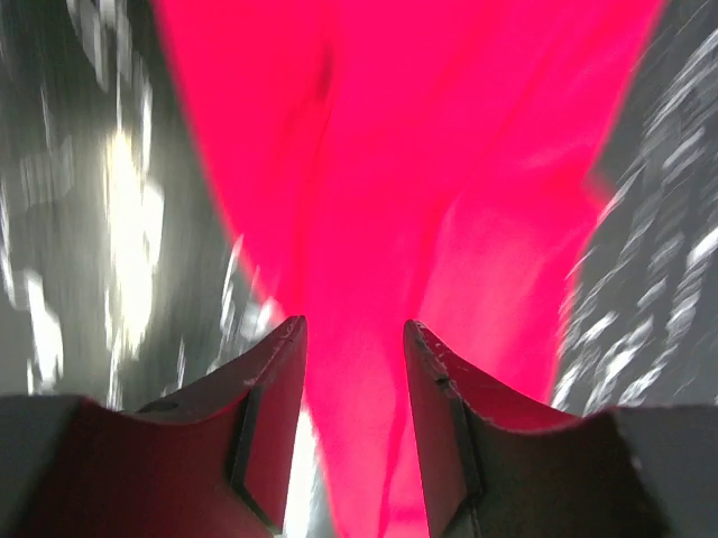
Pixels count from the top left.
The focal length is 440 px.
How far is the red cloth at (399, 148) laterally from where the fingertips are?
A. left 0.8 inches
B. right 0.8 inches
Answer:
B. right 0.8 inches
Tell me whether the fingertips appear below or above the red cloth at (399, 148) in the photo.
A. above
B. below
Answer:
B. below
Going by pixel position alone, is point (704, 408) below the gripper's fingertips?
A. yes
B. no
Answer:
A. yes
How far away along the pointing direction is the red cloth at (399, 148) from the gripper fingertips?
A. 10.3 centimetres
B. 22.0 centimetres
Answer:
A. 10.3 centimetres
